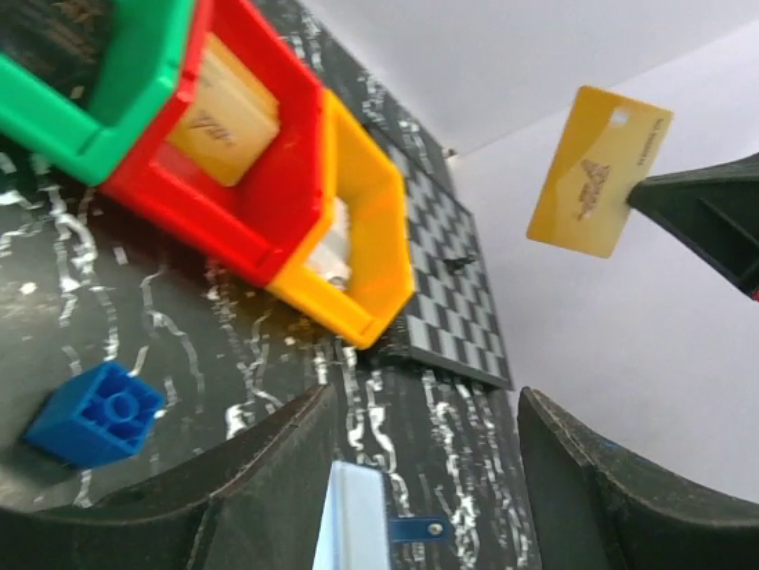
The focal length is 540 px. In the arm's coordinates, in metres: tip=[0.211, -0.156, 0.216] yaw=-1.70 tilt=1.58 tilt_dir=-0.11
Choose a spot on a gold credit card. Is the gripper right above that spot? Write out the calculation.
Gold credit card: at (613, 136)
Where the gripper would land: (4, 534)
Offset right in the image ≈ 0.065 m
Offset up in the image ≈ 0.181 m
Image right, in the arm's axes = (cos(yaw), sin(yaw)) = (cos(-1.70), sin(-1.70)) = (-0.129, -0.992)
Image up, in the arm's axes = (-sin(yaw), cos(yaw)) = (0.992, -0.129)
Move = offset right * image right + offset up * image up = 0.065 * (-0.129, -0.992) + 0.181 * (0.992, -0.129) = (0.171, -0.088) m
Target = tip + move = (0.211, -0.156) + (0.171, -0.088) = (0.382, -0.244) m
Length of the move = sqrt(0.171^2 + (-0.088)^2) = 0.192 m
Lined up (within 0.02 m)? 0.192 >= 0.02, so no
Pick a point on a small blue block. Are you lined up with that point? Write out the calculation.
Small blue block: at (97, 421)
Where the gripper would land: (4, 534)
Offset right in the image ≈ -0.002 m
Offset up in the image ≈ 0.043 m
Image right, in the arm's axes = (cos(yaw), sin(yaw)) = (cos(-1.70), sin(-1.70)) = (-0.129, -0.992)
Image up, in the arm's axes = (-sin(yaw), cos(yaw)) = (0.992, -0.129)
Move = offset right * image right + offset up * image up = -0.002 * (-0.129, -0.992) + 0.043 * (0.992, -0.129) = (0.043, -0.004) m
Target = tip + move = (0.211, -0.156) + (0.043, -0.004) = (0.254, -0.160) m
Length of the move = sqrt(0.043^2 + (-0.004)^2) = 0.043 m
Lined up (within 0.02 m)? 0.043 >= 0.02, so no
